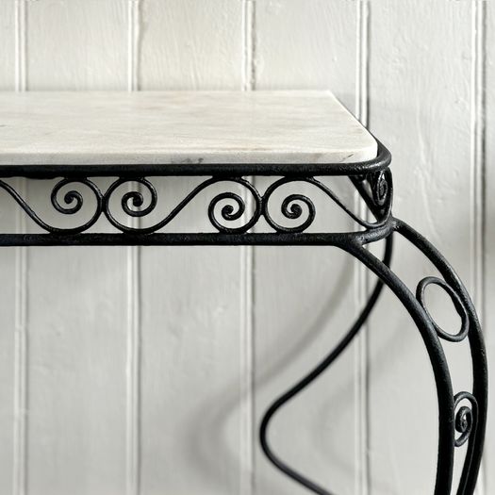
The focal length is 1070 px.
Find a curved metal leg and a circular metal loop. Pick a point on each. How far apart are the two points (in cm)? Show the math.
Curved metal leg: pixel (437, 359), depth ≈ 106.0 cm
Circular metal loop: pixel (455, 305), depth ≈ 112.0 cm
Gap across the image ≈ 5.9 cm
Depth gap = 112.0 - 106.0 = 6.0 cm
Total distance = √(gap across the image² + depth gap²) = √(5.9² + 6.0²) = 8.4 cm
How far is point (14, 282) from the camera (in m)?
1.447
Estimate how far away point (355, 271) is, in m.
1.443
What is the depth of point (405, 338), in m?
1.452
